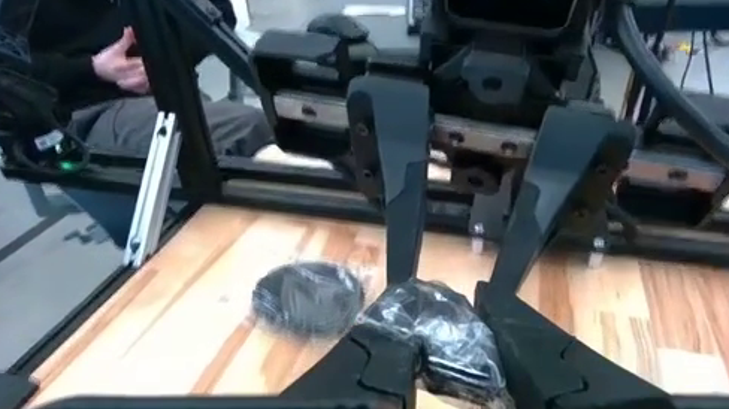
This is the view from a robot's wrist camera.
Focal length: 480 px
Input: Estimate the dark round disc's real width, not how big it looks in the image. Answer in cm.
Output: about 9.3 centimeters
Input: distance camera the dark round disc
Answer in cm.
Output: about 40.1 centimeters
